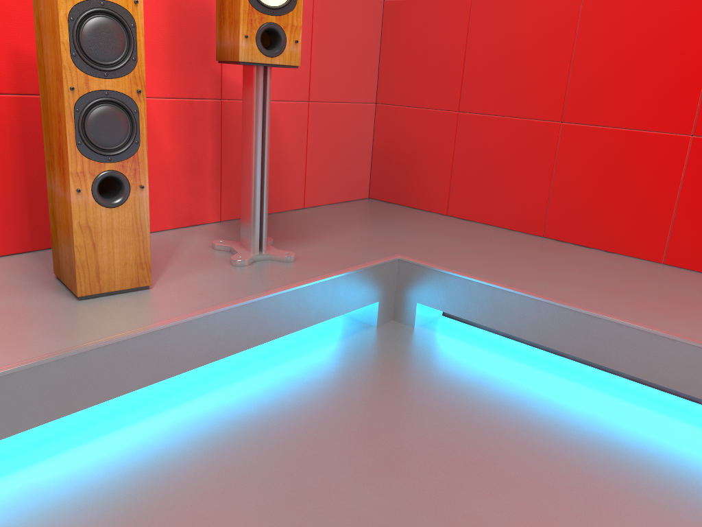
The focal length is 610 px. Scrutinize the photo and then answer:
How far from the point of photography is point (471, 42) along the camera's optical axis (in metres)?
2.76

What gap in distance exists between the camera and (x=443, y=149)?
9.69ft

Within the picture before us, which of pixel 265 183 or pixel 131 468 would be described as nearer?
pixel 131 468

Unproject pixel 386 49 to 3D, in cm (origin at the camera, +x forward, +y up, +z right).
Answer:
(306, 108, 18)

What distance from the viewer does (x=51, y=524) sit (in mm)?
1184

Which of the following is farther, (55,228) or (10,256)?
(10,256)

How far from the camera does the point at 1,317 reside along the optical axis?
1.49 metres

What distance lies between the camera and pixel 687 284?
2.16 meters

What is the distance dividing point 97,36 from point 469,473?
1374mm

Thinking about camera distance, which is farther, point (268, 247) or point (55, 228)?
point (268, 247)

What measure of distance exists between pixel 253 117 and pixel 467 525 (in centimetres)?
135

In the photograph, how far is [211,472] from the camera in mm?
1370

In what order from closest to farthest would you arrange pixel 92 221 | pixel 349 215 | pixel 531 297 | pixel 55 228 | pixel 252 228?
pixel 92 221
pixel 55 228
pixel 531 297
pixel 252 228
pixel 349 215

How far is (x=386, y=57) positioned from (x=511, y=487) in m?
2.30

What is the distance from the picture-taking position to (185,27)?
2.23 metres

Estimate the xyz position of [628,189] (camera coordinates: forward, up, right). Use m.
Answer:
(2.44, 0.30, 1.11)

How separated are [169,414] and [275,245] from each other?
86 centimetres

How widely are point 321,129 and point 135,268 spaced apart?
1.45 meters

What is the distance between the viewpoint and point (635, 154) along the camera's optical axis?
2.39m

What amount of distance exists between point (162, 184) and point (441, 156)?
1.35 metres

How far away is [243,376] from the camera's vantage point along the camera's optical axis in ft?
5.94

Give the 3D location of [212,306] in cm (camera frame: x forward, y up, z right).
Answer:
(166, -12, -38)

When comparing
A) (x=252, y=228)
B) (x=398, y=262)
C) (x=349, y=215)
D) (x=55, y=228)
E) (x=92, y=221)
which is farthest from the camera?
(x=349, y=215)
